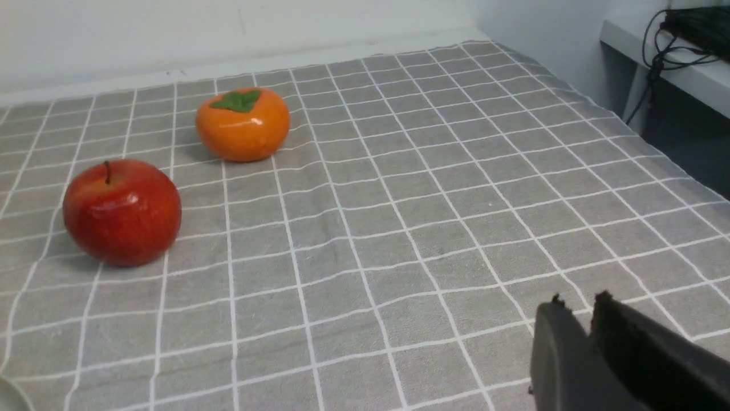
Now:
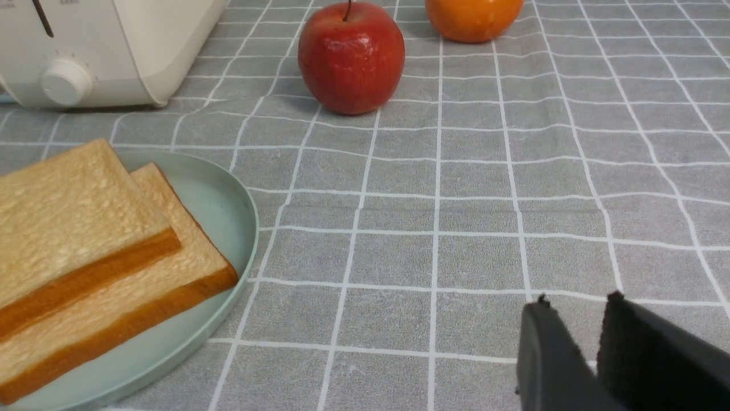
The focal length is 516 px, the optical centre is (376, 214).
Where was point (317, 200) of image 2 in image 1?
[109, 376]
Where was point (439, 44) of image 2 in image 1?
[221, 166]
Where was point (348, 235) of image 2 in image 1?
[145, 408]
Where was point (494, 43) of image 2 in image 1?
[273, 158]
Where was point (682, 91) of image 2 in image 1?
[434, 181]
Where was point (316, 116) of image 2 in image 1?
[98, 274]
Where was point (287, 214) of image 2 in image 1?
[76, 403]
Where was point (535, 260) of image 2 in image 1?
[329, 389]
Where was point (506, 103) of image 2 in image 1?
[291, 221]
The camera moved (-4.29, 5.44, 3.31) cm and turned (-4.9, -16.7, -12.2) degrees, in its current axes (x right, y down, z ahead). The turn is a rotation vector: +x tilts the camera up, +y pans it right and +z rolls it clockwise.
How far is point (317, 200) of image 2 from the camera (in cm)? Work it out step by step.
In image 1: (109, 376)
Lens distortion: small
Without the rotation = (109, 376) rotated by (4.9, 16.7, 12.2) degrees = (261, 277)
Shift in y = 277 - 200 = 77 px
Pixels from centre = 277 - 214 = 63 px
Depth = (focal length * move down - pixels from centre * move ahead) / shift = (516 * 5.44 - 63 * 3.31) / 77 = (2807.04 - 208.53) / 77 = 2598.51 / 77 = 33.7 cm
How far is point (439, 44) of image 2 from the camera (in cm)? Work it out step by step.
In image 1: (221, 166)
Lens distortion: small
Without the rotation = (221, 166) rotated by (4.9, 16.7, 12.2) degrees = (392, 109)
Shift in y = 109 - 44 = 65 px
Pixels from centre = 109 - 214 = -105 px
Depth = (focal length * move down - pixels from centre * move ahead) / shift = (516 * 5.44 - (-105) * 3.31) / 65 = (2807.04 - (-347.55)) / 65 = 3154.59 / 65 = 48.5 cm
